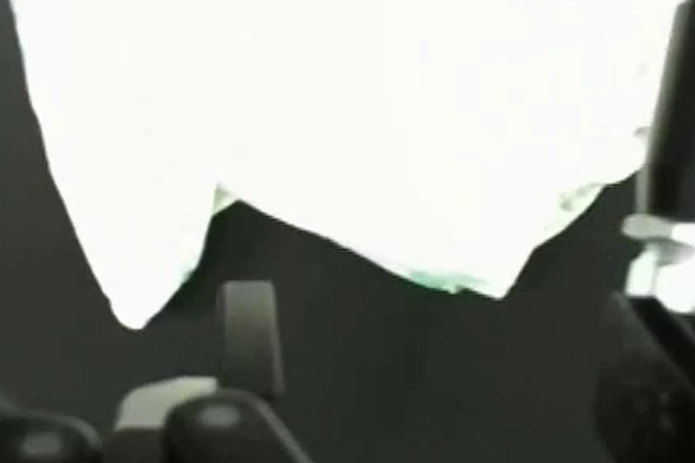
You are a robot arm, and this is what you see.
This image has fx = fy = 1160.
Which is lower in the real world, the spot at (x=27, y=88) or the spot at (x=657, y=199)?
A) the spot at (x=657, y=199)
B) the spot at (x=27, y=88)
B
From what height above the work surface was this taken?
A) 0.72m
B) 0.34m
B
